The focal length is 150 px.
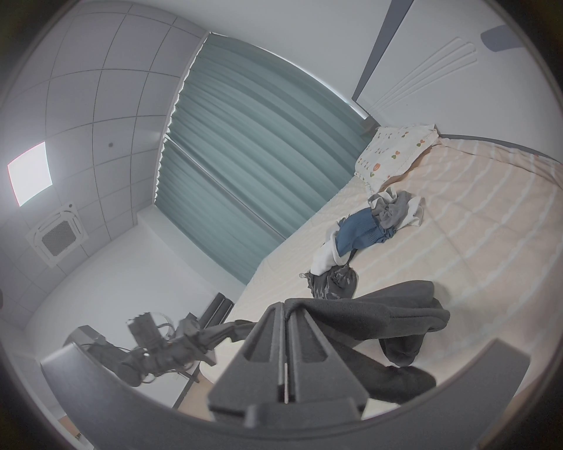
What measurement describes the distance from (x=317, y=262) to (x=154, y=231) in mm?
3222

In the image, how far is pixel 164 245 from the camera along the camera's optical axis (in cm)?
247.8

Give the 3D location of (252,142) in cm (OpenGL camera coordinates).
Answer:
(-33.8, 95.8, -161.3)

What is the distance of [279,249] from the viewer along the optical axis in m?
1.692

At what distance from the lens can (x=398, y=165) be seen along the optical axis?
0.532 metres

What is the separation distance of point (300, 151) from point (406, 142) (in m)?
1.164

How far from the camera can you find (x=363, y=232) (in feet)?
1.535

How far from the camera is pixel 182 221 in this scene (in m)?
2.661

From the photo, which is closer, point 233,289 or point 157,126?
point 157,126

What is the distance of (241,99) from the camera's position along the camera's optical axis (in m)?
1.384

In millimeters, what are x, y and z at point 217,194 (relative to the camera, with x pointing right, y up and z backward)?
(-943, 448, -2111)

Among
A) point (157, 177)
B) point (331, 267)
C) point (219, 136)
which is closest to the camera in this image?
point (331, 267)

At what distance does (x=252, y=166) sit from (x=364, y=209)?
5.184ft

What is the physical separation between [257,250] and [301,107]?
6.710 ft

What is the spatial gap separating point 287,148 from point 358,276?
150.4 centimetres

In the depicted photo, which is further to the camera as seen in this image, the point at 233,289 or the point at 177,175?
the point at 233,289

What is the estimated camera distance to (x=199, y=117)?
1595 millimetres

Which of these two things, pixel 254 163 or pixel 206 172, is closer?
pixel 254 163

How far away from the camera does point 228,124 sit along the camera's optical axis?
1568 millimetres

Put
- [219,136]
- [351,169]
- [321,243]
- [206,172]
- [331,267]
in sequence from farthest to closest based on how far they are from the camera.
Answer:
1. [206,172]
2. [219,136]
3. [351,169]
4. [321,243]
5. [331,267]

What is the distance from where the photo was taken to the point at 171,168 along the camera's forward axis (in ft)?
6.980

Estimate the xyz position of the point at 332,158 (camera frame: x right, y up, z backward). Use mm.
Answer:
(543, 700, -1476)

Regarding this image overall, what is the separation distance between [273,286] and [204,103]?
2.234 m
